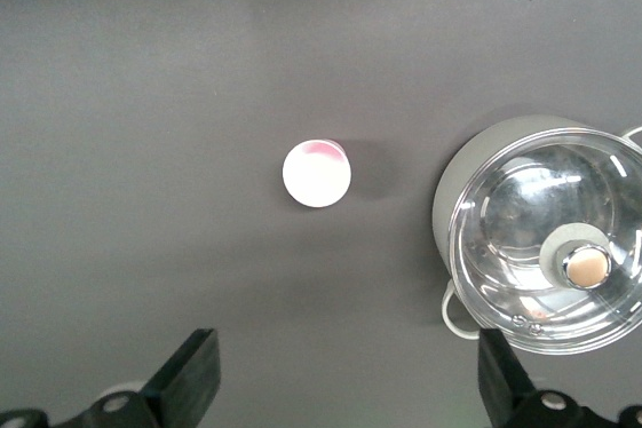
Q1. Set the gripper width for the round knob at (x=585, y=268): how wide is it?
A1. 4.0cm

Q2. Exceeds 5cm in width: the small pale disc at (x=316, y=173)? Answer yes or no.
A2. yes

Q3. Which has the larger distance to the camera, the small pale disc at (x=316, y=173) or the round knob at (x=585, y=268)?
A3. the small pale disc

